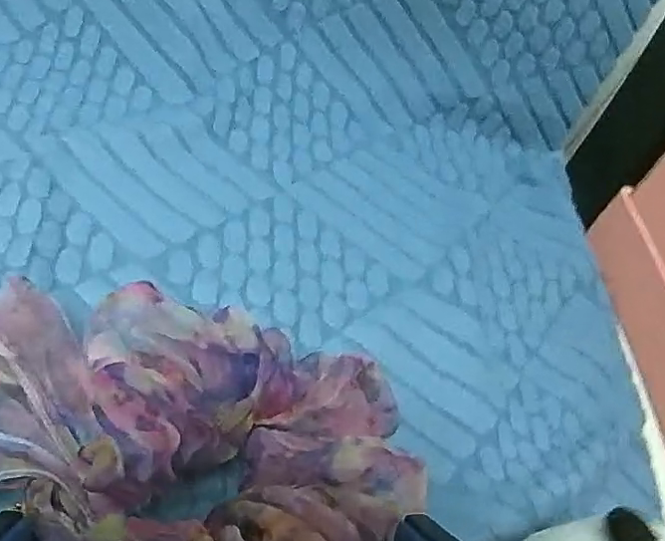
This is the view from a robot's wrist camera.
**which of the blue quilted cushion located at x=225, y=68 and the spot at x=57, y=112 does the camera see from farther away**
the blue quilted cushion located at x=225, y=68

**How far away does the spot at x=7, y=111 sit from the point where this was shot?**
233 mm

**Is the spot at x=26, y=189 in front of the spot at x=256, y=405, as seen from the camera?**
no

